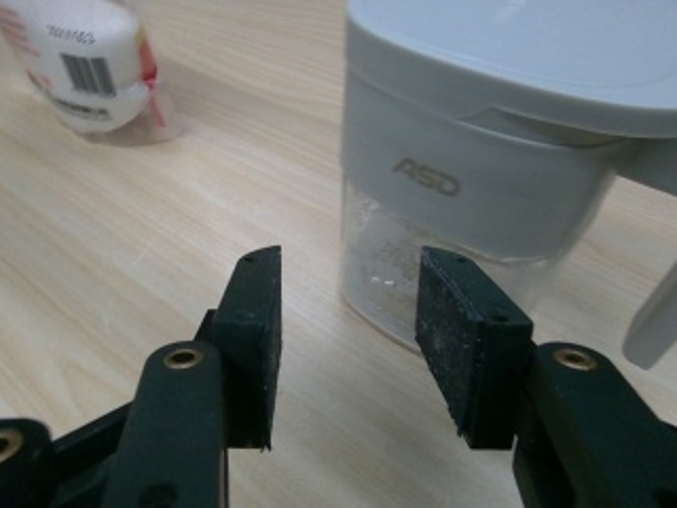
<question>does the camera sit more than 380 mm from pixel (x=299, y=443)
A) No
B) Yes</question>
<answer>A)</answer>
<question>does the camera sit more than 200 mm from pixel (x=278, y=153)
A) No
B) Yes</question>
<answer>B)</answer>
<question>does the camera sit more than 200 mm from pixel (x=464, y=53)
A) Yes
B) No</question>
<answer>B)</answer>
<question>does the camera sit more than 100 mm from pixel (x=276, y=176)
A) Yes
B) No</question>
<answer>A)</answer>
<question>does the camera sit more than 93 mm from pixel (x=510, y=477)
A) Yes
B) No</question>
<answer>A)</answer>
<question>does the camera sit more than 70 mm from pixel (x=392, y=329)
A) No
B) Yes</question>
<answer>B)</answer>
